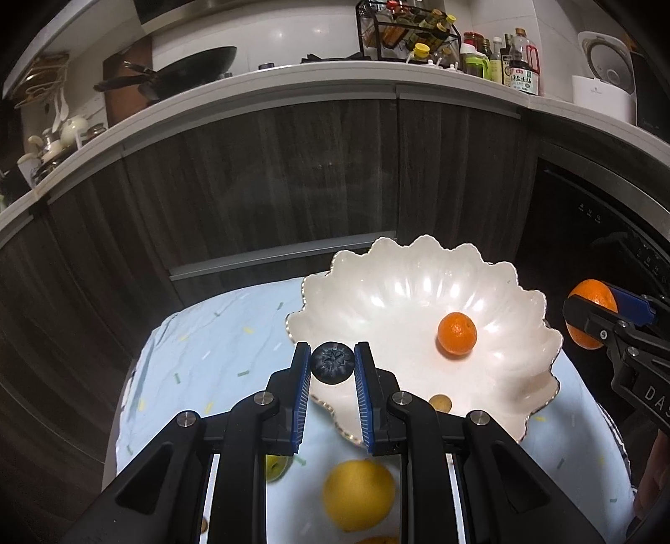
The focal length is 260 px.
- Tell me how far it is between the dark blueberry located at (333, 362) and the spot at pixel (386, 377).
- about 2.8 cm
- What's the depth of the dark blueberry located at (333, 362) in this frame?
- about 10.9 cm
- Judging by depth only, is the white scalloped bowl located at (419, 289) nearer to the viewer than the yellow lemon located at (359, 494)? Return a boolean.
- false
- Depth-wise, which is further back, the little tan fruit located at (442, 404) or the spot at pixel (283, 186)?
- the spot at pixel (283, 186)
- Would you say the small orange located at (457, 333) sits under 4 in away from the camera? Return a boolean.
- false
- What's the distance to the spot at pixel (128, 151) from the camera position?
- about 36.3 cm
